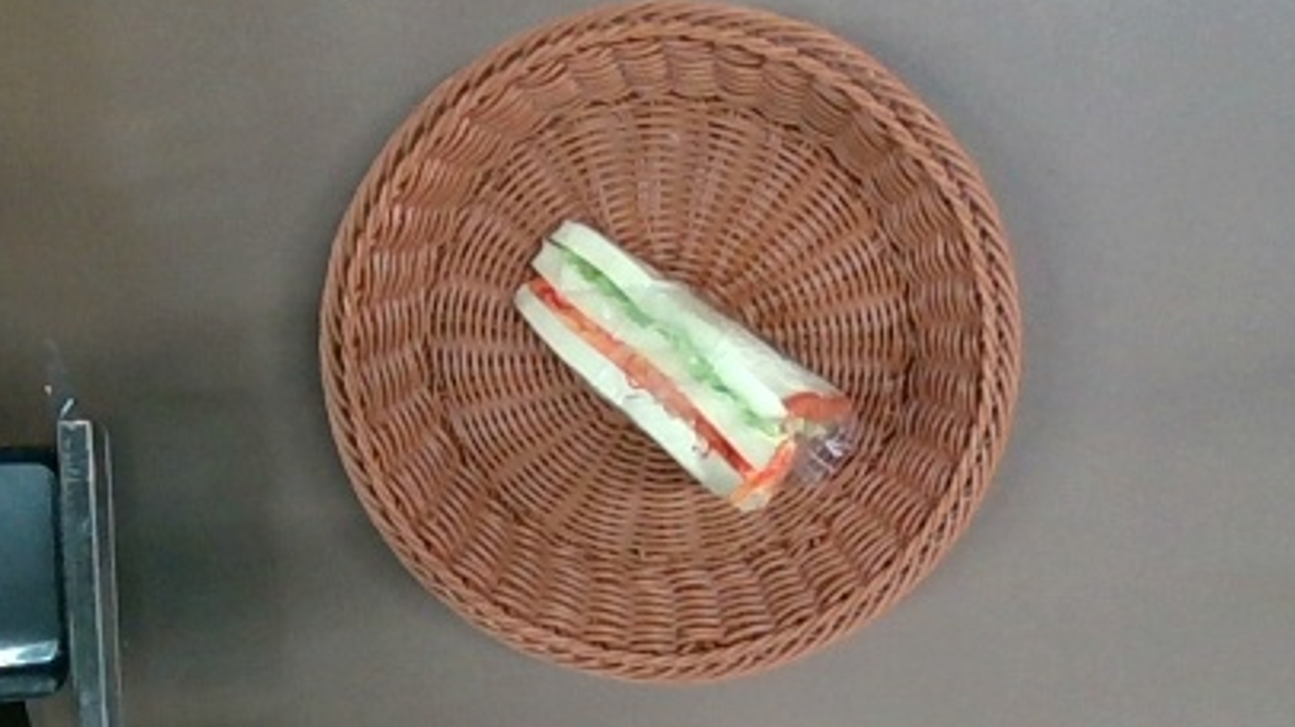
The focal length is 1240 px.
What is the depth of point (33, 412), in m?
0.591
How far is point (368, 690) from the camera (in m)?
0.630
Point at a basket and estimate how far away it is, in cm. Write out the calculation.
Pixel: (728, 138)
Endpoints: (323, 341), (1019, 341)
Size in pixels = 1019 - 323 = 696 px
Physical size ~ 29.1 cm
Depth = focal length * physical size / size in pixels = 1240 * 29.1 / 696 = 51.8 cm
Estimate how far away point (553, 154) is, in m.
0.537
